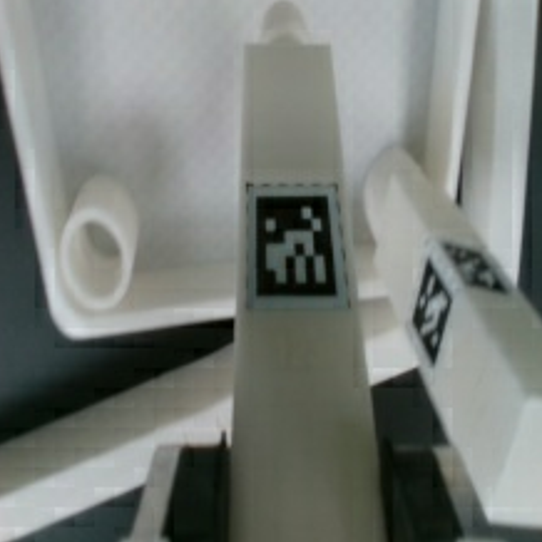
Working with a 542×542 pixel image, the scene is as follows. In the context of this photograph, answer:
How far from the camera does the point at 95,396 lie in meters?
0.253

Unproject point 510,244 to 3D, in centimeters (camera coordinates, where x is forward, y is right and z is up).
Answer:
(22.6, 13.9, 0.9)

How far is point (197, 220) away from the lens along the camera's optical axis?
0.740ft

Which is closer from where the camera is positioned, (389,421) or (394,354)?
(394,354)

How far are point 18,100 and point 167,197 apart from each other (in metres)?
0.073

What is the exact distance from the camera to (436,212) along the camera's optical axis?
0.609ft

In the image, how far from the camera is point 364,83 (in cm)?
21.5

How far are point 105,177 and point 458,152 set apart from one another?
18.7 centimetres

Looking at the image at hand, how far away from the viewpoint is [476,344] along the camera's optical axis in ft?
0.455

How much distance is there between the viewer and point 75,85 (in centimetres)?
19.8

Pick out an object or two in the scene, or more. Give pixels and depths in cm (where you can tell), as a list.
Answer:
- small rounded peg [282,21]
- dark table [38,374]: 24.3 cm
- tabletop [170,103]: 20.5 cm
- round socket [100,247]: 21.7 cm
- white leg block [294,140]: 10.3 cm
- black-and-white tag [294,242]

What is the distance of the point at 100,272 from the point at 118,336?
0.041m

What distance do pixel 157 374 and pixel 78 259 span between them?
7.1 centimetres

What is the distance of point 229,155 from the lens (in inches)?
8.55

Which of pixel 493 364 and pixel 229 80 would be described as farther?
pixel 229 80

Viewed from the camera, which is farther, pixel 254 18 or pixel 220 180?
pixel 220 180

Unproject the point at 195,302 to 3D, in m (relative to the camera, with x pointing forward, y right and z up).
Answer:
(0.210, -0.040, -0.009)

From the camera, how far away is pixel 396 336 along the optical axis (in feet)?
0.769
